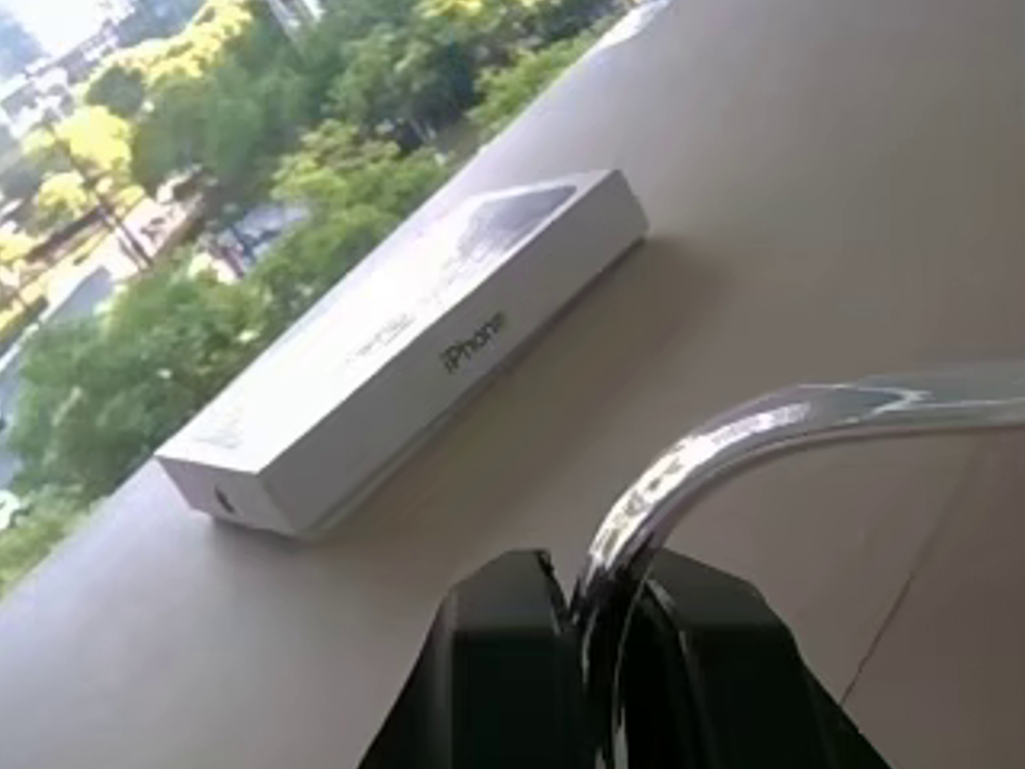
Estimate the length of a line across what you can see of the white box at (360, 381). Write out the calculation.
Actual span ≈ 17.7 cm
Opposite edges: (217, 515), (583, 174)
Span in pixels = √((583 − 217)² + (515 − 174)²) = 500 px
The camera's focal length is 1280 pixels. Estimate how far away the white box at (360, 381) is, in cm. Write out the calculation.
Depth = focal length × actual span / span in pixels = 1280 × 17.7 / 500 = 45.3 cm
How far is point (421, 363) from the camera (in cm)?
42.1
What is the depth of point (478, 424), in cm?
39.7
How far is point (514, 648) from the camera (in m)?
0.077
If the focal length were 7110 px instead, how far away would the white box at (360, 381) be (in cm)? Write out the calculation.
Depth = focal length × actual span / span in pixels = 7110 × 17.7 / 500 = 251.7 cm
